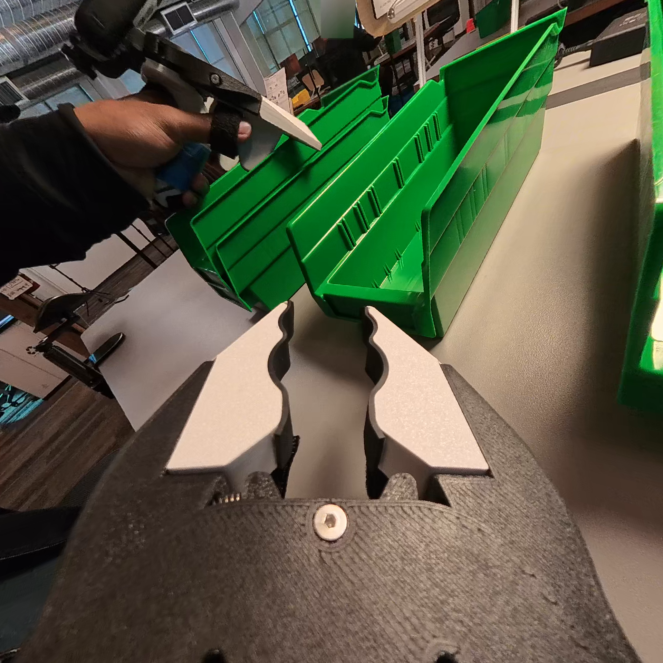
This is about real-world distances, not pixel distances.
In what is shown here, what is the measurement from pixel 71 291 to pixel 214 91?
6226mm

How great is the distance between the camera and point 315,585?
0.043 metres

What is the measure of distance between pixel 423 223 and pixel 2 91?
6929 mm

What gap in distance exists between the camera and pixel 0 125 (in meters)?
0.210

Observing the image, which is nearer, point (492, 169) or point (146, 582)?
point (146, 582)

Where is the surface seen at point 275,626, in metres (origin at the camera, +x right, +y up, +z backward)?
(-0.008, -0.042, -0.040)

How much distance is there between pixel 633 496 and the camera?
0.111 meters

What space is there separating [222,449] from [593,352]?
0.188 meters

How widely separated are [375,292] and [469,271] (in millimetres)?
76

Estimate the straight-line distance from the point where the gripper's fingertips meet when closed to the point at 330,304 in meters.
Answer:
0.065

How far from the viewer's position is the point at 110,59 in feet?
0.696

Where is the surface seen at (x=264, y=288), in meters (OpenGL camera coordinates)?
(-0.072, 0.046, -0.299)

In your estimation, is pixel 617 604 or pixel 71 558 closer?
pixel 71 558

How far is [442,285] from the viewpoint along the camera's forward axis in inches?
6.76

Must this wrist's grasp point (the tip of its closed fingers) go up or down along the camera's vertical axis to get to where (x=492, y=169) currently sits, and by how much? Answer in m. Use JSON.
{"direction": "up", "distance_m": 0.095}

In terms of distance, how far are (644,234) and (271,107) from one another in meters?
0.270

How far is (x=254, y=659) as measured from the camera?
37 millimetres

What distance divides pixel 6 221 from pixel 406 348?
332 millimetres

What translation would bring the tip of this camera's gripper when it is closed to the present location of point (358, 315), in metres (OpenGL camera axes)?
(0.021, -0.003, -0.055)

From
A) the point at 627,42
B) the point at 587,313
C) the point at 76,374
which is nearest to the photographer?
the point at 587,313

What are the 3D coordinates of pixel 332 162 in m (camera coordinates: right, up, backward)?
(0.001, 0.187, -0.308)

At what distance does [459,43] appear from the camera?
5.340 feet

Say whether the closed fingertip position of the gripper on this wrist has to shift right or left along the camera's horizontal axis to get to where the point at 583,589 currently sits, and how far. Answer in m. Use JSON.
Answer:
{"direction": "right", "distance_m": 0.044}

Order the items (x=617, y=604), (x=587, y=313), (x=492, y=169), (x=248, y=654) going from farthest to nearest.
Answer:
(x=492, y=169), (x=587, y=313), (x=617, y=604), (x=248, y=654)

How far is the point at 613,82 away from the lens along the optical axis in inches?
12.51

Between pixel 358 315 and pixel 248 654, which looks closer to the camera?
pixel 248 654

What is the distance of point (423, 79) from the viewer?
1.658ft
